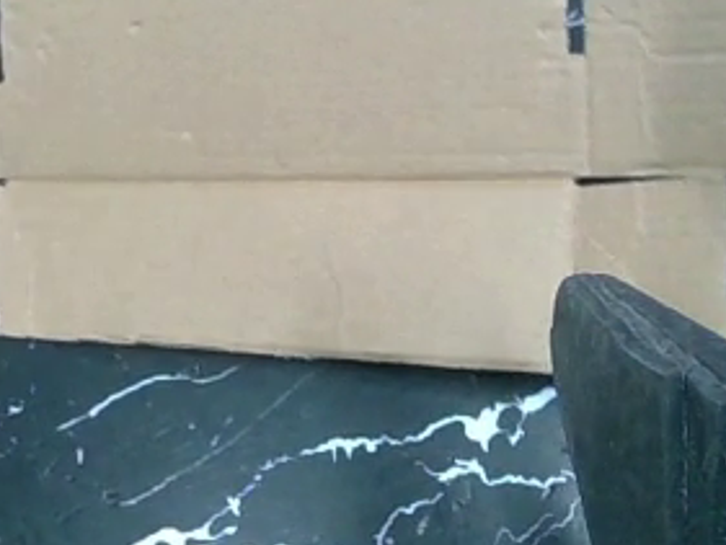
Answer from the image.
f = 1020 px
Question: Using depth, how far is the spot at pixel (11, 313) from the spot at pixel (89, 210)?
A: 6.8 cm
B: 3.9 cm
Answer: B: 3.9 cm

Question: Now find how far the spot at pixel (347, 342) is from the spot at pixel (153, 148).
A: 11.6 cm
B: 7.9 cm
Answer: B: 7.9 cm

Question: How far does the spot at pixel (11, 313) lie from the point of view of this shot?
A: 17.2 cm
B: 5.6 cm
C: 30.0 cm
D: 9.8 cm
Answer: C: 30.0 cm

